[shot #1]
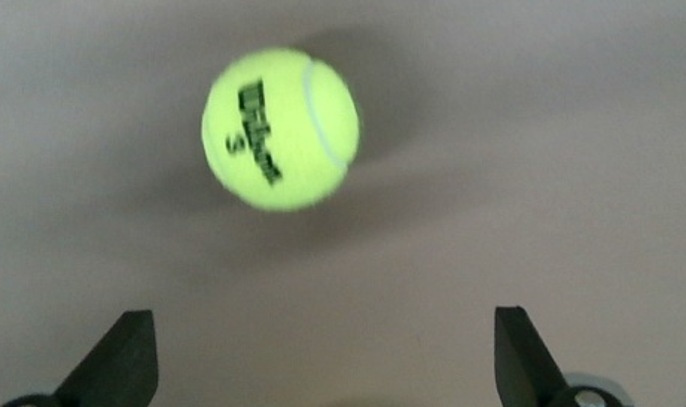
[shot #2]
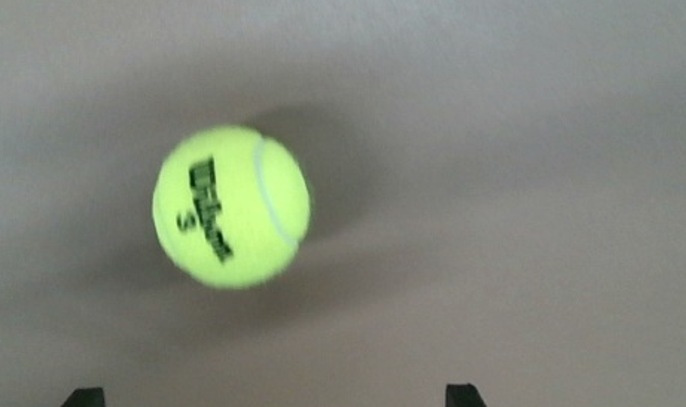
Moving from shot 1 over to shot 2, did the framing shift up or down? Up
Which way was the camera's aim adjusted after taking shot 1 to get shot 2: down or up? Up
